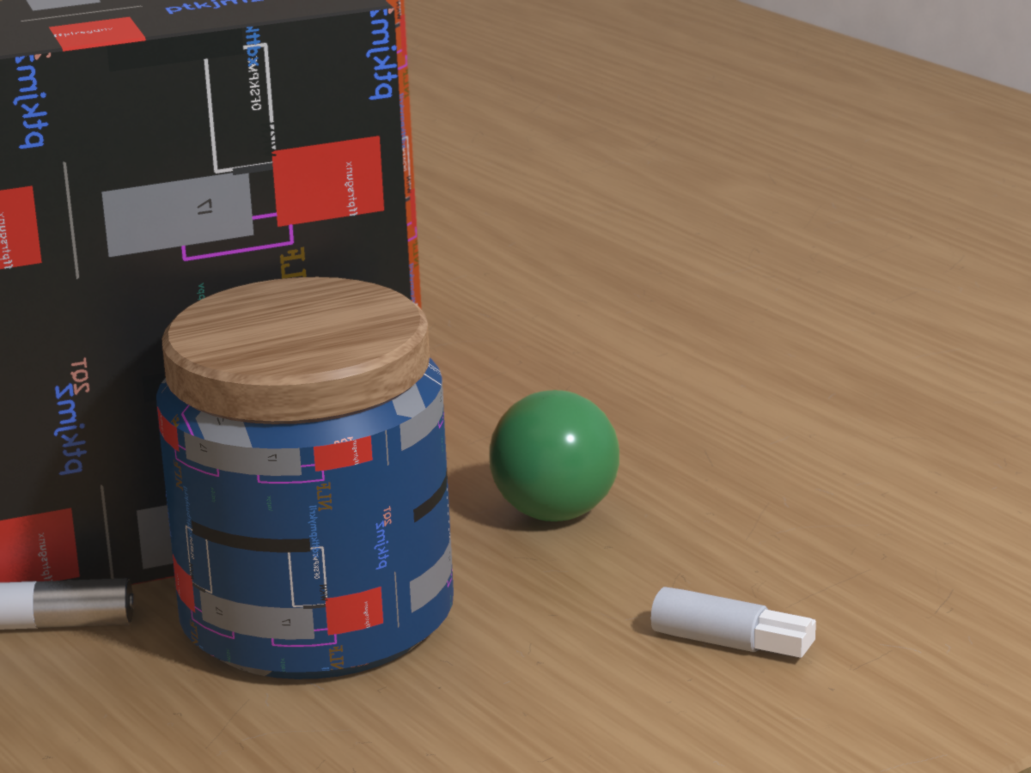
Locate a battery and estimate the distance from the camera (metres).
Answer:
[66, 603], 0.793 metres

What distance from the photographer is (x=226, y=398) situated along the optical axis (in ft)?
2.398

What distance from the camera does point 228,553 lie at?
74.9 centimetres

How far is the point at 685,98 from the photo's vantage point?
1.253m

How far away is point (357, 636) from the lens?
0.758 metres

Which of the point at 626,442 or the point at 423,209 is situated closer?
the point at 626,442

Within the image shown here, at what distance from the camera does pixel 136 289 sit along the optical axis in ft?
2.578

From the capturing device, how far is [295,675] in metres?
0.763

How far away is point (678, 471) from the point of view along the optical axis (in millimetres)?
883

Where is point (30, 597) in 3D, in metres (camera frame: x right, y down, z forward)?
(-0.148, 0.064, 0.793)

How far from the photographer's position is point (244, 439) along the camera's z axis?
0.732 m

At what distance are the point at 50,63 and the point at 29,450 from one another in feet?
0.400

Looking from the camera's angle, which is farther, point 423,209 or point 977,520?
point 423,209

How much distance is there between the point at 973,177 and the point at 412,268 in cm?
29.5

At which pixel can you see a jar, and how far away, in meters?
(306,477), 0.733 meters

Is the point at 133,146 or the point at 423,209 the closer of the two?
the point at 133,146

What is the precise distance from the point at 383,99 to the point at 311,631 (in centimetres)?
16.3

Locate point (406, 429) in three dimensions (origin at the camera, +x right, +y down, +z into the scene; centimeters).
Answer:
(-3.1, 1.2, 74.4)

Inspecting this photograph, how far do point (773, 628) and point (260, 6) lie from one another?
241 millimetres
